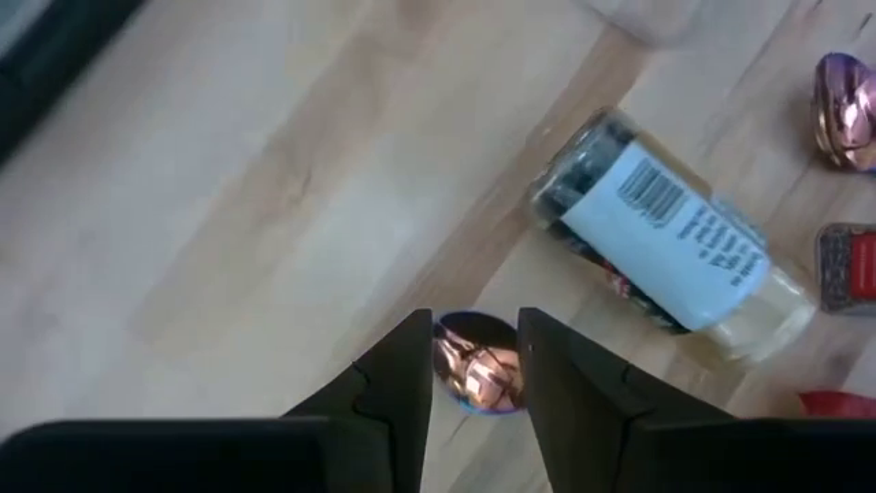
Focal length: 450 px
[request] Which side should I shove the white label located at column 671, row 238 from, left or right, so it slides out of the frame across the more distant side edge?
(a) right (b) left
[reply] (a)
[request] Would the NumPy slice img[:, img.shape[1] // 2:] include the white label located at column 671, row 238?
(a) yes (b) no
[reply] (a)
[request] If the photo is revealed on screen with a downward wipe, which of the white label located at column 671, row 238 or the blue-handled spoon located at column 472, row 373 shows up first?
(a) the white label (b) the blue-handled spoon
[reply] (a)
